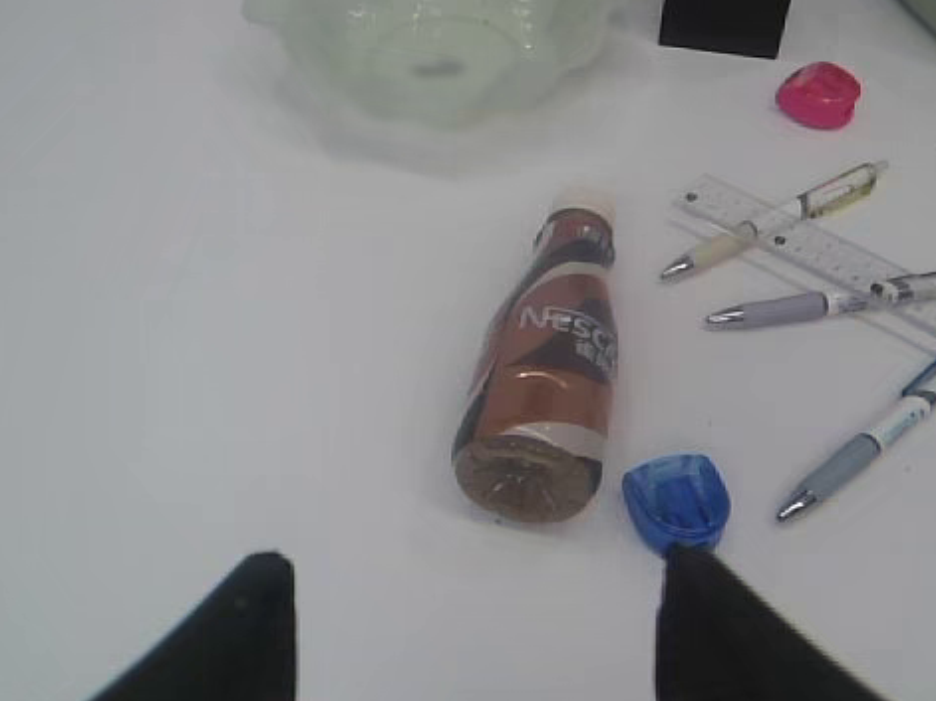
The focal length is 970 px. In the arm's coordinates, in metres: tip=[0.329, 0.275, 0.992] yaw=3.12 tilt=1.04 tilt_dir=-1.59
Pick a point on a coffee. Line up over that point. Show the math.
Coffee: at (541, 366)
Going straight down, the gripper lands: below the image
Offset right in the image ≈ 0.028 m
Offset up in the image ≈ 0.183 m
Image right, in the arm's axes = (cos(yaw), sin(yaw)) = (cos(3.12), sin(3.12)) = (-1.000, 0.022)
Image up, in the arm's axes = (-sin(yaw), cos(yaw)) = (-0.022, -1.000)
Move = offset right × image right + offset up × image up = 0.028 × (-1.000, 0.022) + 0.183 × (-0.022, -1.000) = (-0.032, -0.182) m
Target = tip + move = (0.329, 0.275) + (-0.032, -0.182) = (0.297, 0.093) m
Length of the move = √((-0.032)² + (-0.182)²) = 0.185 m
Lined up before the move (within 0.02 m)? 0.185 ≥ 0.02, so no
